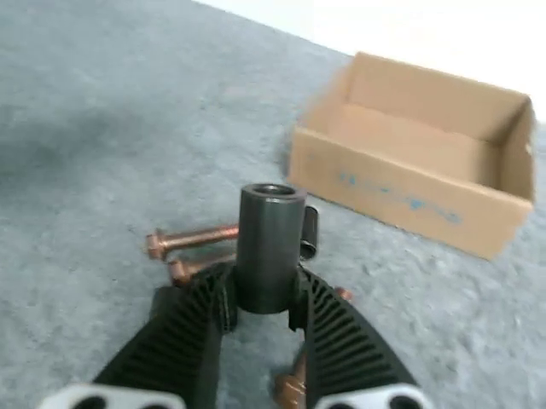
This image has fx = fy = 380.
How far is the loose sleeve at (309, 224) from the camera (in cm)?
25.8
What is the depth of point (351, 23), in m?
0.45
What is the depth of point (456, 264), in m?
0.25
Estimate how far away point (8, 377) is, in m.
0.18
